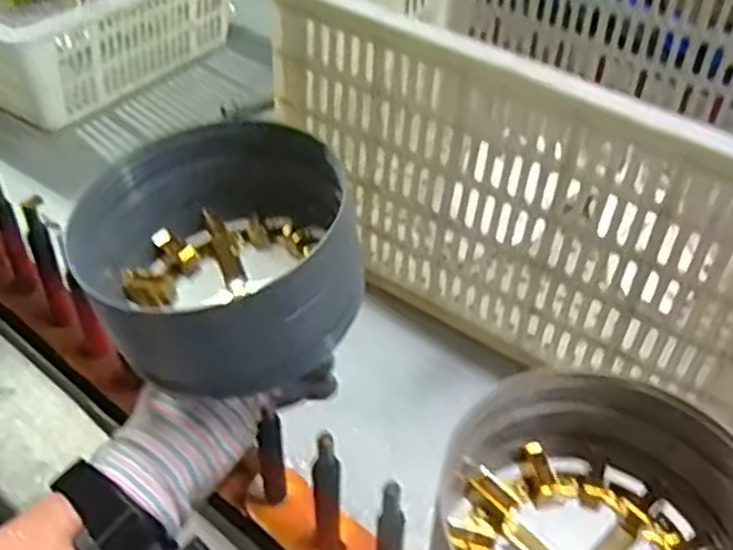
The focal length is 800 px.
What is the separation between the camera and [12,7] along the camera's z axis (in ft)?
3.736

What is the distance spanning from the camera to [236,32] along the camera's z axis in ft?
3.612

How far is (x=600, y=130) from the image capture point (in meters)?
0.514

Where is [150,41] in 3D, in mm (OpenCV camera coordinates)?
(-259, -279, 971)

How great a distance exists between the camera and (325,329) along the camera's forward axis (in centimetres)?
38.2

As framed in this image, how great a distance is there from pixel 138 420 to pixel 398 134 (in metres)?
0.330

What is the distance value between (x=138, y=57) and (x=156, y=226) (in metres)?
0.592

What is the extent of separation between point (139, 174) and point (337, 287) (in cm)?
13.4

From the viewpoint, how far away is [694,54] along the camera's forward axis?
75.1cm

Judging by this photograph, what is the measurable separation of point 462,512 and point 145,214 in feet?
0.757

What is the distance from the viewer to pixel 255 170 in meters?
0.453

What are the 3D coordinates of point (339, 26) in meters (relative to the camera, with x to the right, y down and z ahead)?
(-0.020, -0.189, 0.615)

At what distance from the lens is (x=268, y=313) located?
0.347 metres

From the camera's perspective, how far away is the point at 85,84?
0.927m

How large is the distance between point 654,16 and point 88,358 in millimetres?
597

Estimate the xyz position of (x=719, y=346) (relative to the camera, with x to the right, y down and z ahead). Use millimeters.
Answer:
(249, 51, 561)

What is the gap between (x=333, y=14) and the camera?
0.617 meters

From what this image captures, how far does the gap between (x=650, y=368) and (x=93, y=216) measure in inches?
16.79
